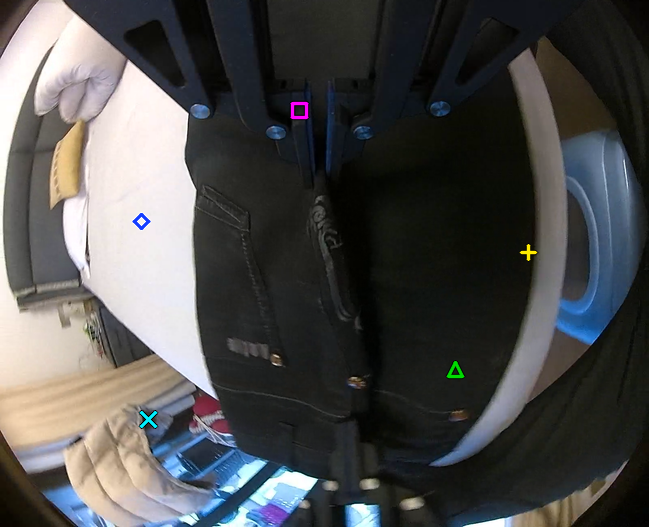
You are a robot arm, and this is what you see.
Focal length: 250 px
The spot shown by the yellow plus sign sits 123 millimetres from the camera.
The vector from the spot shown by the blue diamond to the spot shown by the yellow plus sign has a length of 544 millimetres.
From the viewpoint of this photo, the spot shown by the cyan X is 658 millimetres away.
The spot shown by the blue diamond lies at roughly 371 millimetres from the camera.
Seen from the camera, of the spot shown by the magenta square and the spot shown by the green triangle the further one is the spot shown by the green triangle.
